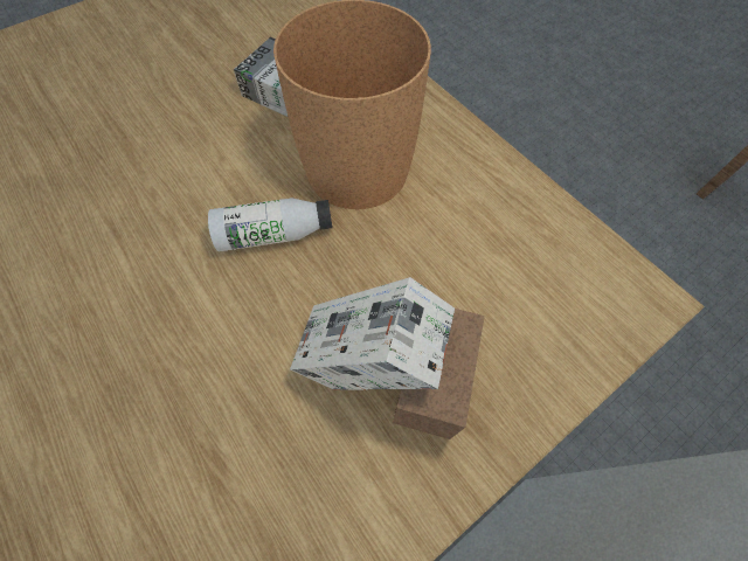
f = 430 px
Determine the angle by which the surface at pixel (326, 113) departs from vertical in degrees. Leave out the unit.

0

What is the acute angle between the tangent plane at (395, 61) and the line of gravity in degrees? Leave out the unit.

1

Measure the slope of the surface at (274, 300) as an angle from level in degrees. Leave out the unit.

0

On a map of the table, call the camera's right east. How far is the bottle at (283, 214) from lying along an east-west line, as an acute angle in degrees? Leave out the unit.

10

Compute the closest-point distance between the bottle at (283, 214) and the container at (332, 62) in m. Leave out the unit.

0.011

